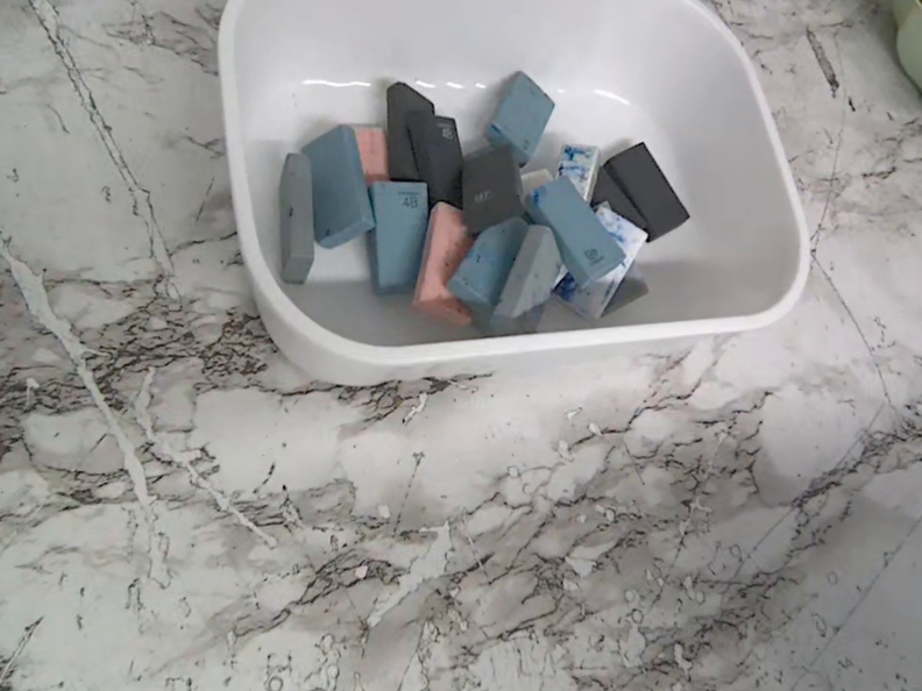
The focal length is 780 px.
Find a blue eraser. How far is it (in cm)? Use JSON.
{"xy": [337, 168], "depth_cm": 32.5}
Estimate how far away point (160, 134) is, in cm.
32.7
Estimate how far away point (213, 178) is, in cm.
32.8
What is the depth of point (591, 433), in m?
0.346
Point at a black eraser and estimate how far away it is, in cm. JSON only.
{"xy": [632, 168], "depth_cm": 38.7}
